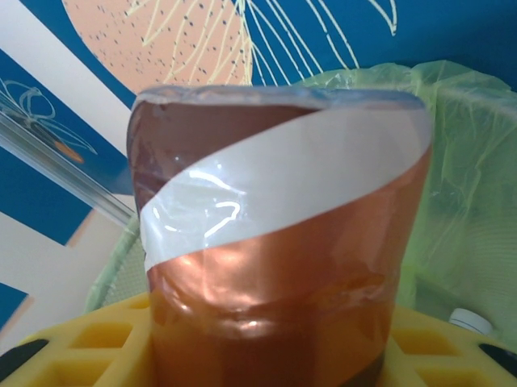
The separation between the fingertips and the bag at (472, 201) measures 0.161 metres.
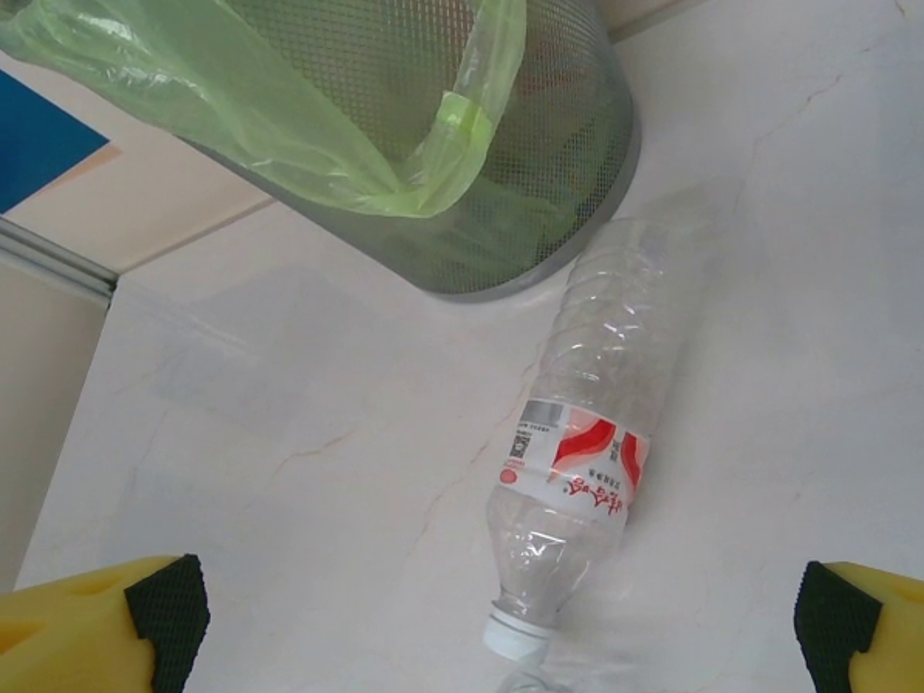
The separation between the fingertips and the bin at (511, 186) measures 0.278 metres.
